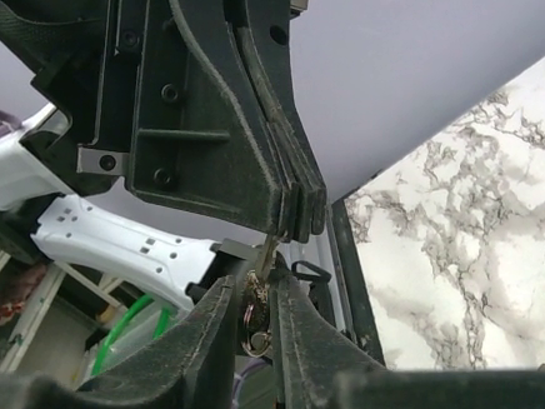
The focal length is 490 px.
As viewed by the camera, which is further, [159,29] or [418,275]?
[418,275]

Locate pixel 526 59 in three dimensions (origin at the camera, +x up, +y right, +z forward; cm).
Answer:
(18.7, 32.8, 63.2)

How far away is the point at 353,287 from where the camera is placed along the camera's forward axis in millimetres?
533

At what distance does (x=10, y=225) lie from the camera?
0.480m

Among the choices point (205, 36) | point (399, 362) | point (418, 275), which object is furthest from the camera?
point (418, 275)

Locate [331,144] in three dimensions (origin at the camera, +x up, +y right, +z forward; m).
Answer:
(0.084, 0.083, 0.692)

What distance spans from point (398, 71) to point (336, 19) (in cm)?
10.6

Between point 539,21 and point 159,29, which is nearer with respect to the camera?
point 159,29

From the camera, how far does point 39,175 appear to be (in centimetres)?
38.1

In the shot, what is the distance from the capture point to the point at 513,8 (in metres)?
0.601

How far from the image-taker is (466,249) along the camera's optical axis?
0.454m

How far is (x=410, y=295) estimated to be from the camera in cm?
46.4

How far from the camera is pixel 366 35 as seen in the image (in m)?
0.617

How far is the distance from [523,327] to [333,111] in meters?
0.392

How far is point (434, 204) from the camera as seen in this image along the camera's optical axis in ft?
1.746

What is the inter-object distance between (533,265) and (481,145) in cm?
19.2
